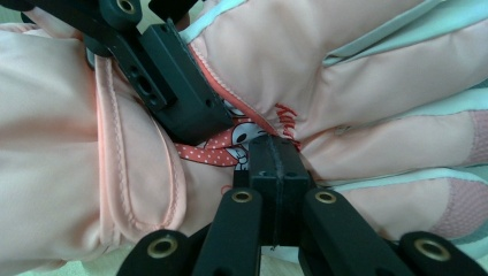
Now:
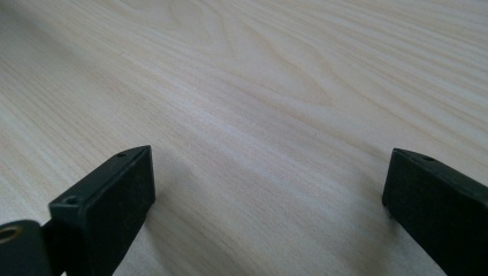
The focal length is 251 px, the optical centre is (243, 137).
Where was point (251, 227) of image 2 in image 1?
out of view
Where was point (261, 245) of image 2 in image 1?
out of view
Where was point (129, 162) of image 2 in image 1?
on the gripper
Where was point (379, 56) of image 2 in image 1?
out of view
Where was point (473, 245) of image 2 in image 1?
on the gripper
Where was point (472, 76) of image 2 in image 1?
out of view
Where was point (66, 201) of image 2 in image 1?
on the gripper
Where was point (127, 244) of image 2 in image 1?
on the gripper
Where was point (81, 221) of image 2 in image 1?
on the gripper
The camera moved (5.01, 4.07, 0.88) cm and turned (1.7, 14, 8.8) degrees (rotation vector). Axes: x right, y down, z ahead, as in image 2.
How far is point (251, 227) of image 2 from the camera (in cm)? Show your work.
Match in image 1: out of view, so can't triangulate
Depth by eye ≈ 9.5 cm
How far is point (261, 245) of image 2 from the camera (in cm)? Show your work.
Match in image 1: out of view, so can't triangulate
Depth by eye ≈ 9.2 cm
